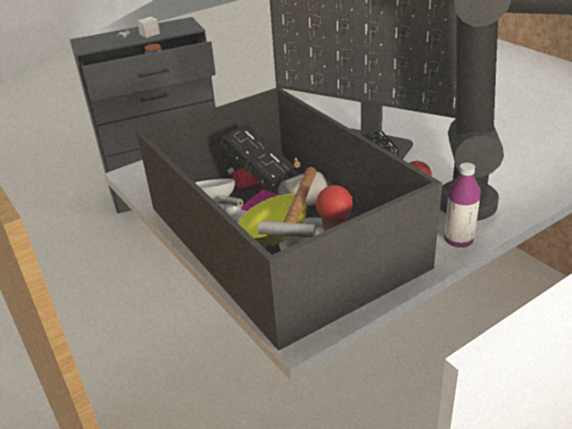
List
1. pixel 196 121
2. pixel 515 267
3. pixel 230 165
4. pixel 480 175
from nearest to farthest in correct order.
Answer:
pixel 480 175 < pixel 196 121 < pixel 230 165 < pixel 515 267

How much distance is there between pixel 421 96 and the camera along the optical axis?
1630mm

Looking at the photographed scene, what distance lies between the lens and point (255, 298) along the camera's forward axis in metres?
1.204

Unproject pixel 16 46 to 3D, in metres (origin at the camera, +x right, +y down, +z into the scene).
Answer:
(-2.027, -1.267, 4.755)

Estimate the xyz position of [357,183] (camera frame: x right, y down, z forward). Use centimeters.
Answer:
(16.9, -7.2, 148.1)

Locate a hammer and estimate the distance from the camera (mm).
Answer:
(293, 214), 1277 mm

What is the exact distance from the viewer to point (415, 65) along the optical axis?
5.228 feet

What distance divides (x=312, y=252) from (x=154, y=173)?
0.540m

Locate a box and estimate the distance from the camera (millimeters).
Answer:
(256,156), 1517 millimeters

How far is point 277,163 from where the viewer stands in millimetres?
1521

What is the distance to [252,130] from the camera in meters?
1.569

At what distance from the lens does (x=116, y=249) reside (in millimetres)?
2940

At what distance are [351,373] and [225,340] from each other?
502 millimetres

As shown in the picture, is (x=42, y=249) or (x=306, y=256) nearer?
(x=306, y=256)

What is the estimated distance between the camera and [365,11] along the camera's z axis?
1581mm

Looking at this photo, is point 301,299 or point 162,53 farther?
point 162,53

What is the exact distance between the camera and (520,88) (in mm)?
2067

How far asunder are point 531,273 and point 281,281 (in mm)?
1834

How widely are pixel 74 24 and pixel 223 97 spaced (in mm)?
1880
